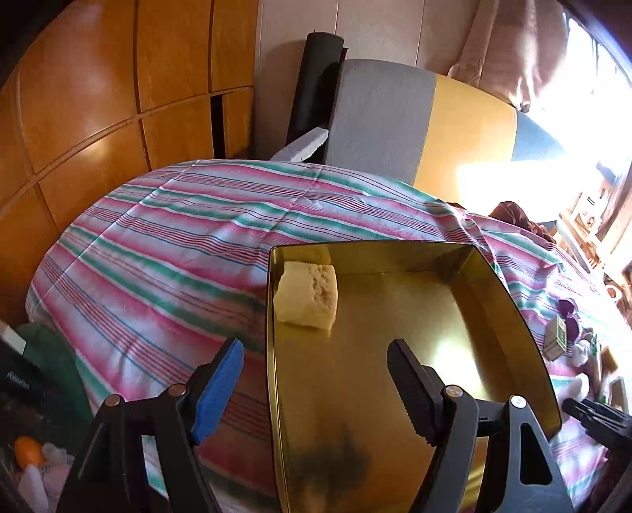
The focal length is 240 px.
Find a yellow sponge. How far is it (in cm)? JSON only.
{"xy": [307, 296], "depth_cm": 23.1}
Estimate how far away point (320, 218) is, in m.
0.377
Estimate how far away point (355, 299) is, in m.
0.272
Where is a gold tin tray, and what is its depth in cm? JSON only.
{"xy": [513, 315], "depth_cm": 21.2}
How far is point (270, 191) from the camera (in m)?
0.424
